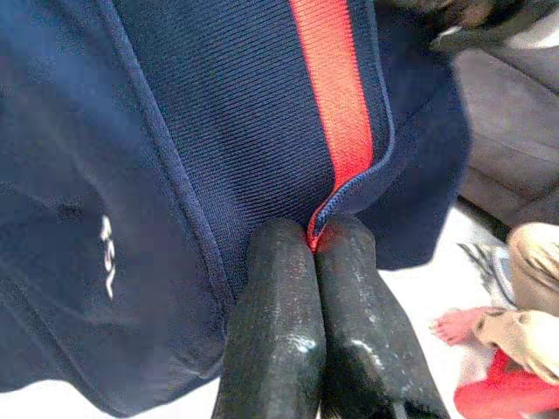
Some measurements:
Input: I'm wondering how far the spot at pixel 244,171 is from the spot at pixel 314,163. Give it in cm. Just the number.
Output: 2.0
Input: What's the camera depth reading for the spot at pixel 244,171 (cm)? Just the number.
Output: 9.9
Input: Estimate the true distance between the spot at pixel 275,60 and the spot at pixel 337,192. Give it in cm. Just the number.
Output: 3.9
Input: Is it the spot at pixel 314,163 or the spot at pixel 375,351 that's closer to the camera?
Output: spot at pixel 375,351
